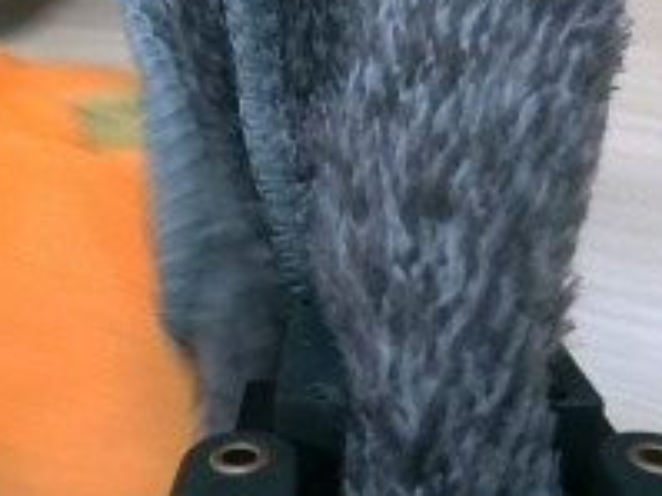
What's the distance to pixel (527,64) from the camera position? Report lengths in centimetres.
~7.3 cm
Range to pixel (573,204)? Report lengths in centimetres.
~7.5 cm
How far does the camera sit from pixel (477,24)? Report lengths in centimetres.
~7.4 cm
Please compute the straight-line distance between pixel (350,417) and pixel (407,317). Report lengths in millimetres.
~13 mm
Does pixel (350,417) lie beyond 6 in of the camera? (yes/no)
no
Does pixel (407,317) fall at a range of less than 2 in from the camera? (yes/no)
no
